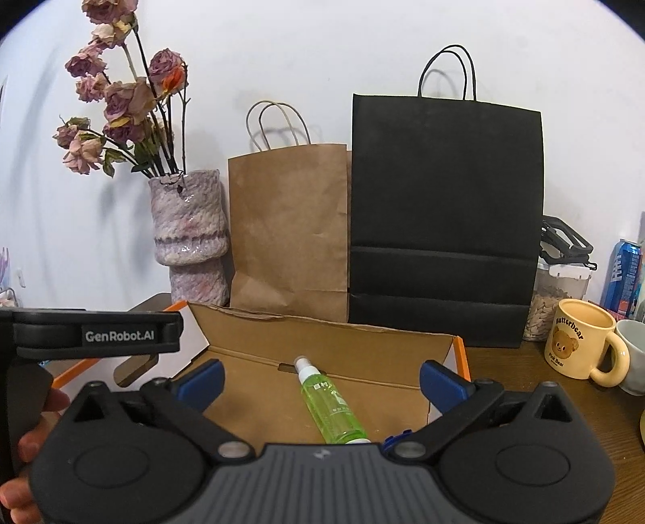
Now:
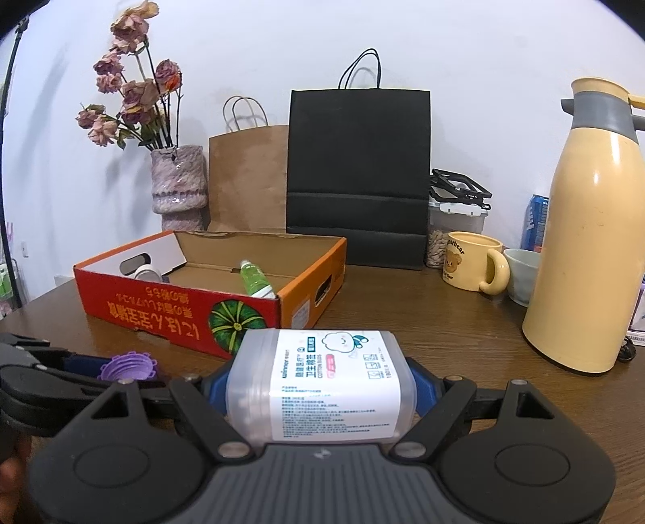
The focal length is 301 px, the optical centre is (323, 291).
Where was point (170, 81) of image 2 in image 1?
[169, 77]
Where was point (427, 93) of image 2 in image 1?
[538, 115]
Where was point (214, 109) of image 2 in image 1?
[233, 118]
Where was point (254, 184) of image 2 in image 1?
[298, 228]
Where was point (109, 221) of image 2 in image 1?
[106, 259]
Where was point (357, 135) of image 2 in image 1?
[452, 167]
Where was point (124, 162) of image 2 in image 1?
[120, 185]
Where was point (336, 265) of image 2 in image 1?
hidden
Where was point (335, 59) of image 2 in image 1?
[398, 55]
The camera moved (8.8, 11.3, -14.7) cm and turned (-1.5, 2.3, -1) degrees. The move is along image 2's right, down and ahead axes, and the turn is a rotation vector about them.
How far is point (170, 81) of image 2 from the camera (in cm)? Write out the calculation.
Match in image 1: (169, 77)
Lens distortion: too large to triangulate
Depth ≈ 37.1 cm
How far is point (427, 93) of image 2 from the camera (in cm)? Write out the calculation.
Match in image 1: (538, 115)
Lens distortion: too large to triangulate
Depth ≈ 40.7 cm
